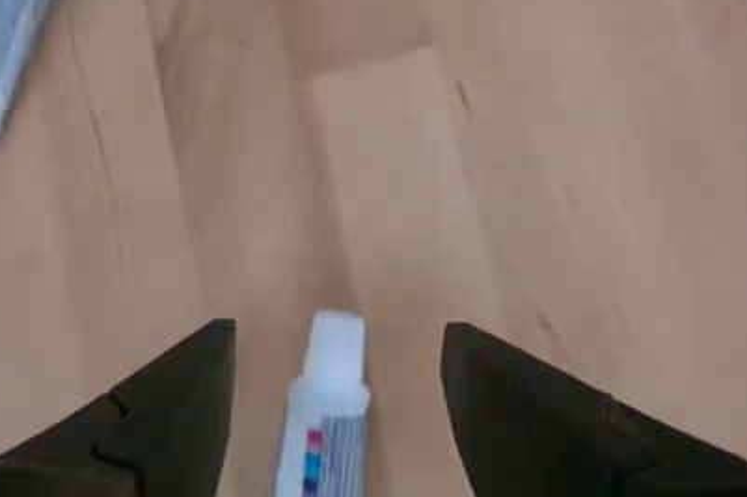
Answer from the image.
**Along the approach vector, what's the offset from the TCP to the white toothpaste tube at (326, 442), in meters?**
0.044 m

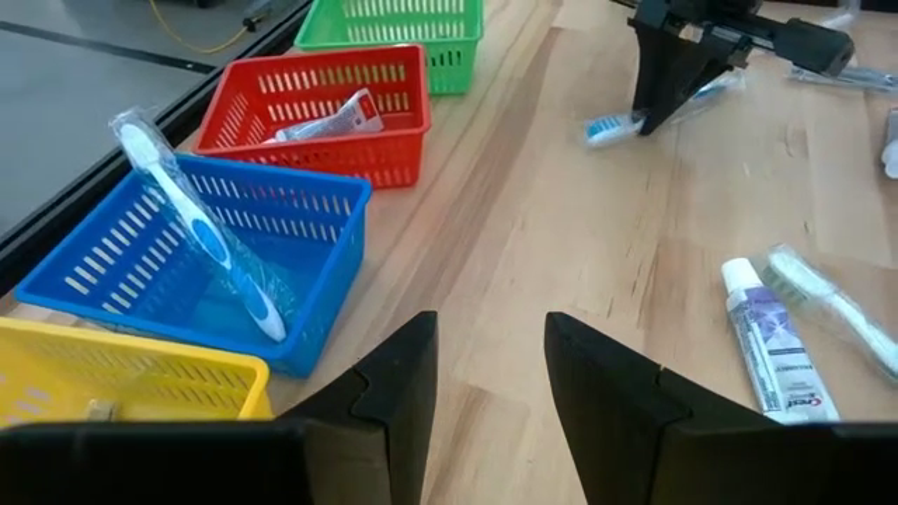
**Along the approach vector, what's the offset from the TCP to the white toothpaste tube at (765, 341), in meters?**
0.106 m

